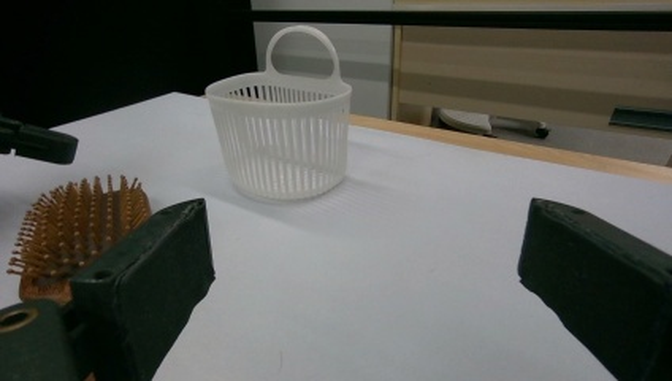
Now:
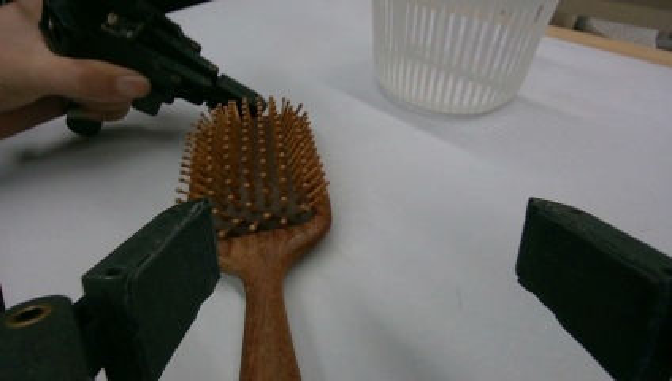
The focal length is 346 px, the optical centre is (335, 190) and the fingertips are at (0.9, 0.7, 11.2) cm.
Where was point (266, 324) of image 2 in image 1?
out of view
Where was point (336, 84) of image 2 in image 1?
[196, 184]
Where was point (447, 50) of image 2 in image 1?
[287, 146]
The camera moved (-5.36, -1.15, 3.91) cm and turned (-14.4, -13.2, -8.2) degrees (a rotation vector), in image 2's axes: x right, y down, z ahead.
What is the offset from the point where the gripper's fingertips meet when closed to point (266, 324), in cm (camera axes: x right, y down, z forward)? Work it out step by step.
In image 1: out of view, so can't triangulate
Depth by eye ≈ 14.6 cm
Right of the camera = (x - centre x) · depth / focal length = (266 - 335) · 14.6 / 346 = -2.9 cm
Down from the camera = (y - centre y) · depth / focal length = (324 - 190) · 14.6 / 346 = 5.7 cm
From the fingertips = (right, down, depth) - fingertips = (-2.9, 5.7, 14.6) - (0.9, 0.7, 11.2) = (-3.8, 5.0, 3.4) cm
Between the fingers? no
